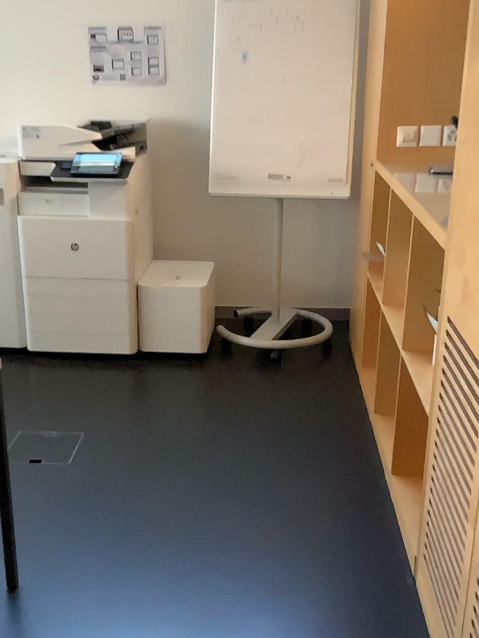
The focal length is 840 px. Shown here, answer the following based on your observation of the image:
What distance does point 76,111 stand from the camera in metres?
4.69

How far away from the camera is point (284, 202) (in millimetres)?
4505

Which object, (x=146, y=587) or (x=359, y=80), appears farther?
(x=359, y=80)

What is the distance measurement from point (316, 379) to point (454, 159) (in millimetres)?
2093

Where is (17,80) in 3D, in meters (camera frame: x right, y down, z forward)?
(-1.23, -1.32, 4.64)

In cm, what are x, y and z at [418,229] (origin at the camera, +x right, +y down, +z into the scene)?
(62, -31, 294)

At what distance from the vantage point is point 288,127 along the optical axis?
4.26 m

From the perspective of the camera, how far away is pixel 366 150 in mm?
4153

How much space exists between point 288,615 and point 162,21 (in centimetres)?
330

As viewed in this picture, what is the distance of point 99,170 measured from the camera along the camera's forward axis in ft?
13.2

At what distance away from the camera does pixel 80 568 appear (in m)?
2.57

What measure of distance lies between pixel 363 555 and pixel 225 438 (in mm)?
955

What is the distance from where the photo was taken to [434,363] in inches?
95.3

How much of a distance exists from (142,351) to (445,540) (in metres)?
2.47

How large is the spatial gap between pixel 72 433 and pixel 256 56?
6.87ft

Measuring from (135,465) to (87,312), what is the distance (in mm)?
1251

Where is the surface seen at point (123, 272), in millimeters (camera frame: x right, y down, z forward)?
(-578, -229, 4168)

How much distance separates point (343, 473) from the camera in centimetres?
320

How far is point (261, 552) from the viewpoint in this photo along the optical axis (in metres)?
2.68
